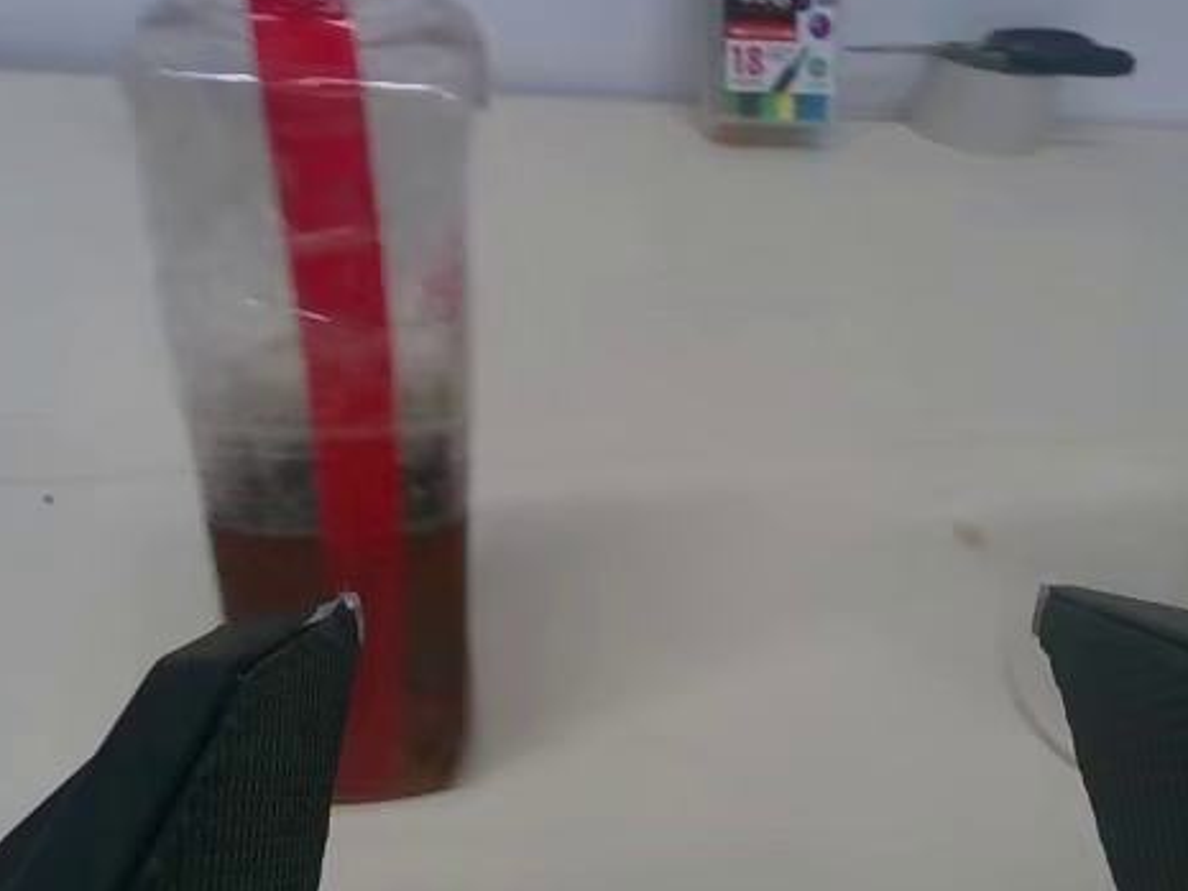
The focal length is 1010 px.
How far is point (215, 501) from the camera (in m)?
0.154
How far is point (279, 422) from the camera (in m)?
0.145
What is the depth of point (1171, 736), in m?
0.080
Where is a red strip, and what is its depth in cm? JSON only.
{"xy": [305, 39], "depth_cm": 12.4}
